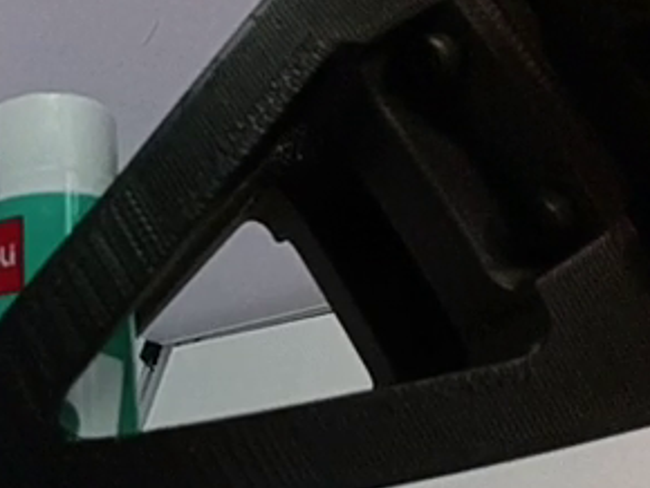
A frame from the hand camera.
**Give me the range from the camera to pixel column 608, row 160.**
Roughly 7.7 cm.

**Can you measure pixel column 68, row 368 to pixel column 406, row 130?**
Roughly 4.4 cm.

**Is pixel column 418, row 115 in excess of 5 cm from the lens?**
Yes.

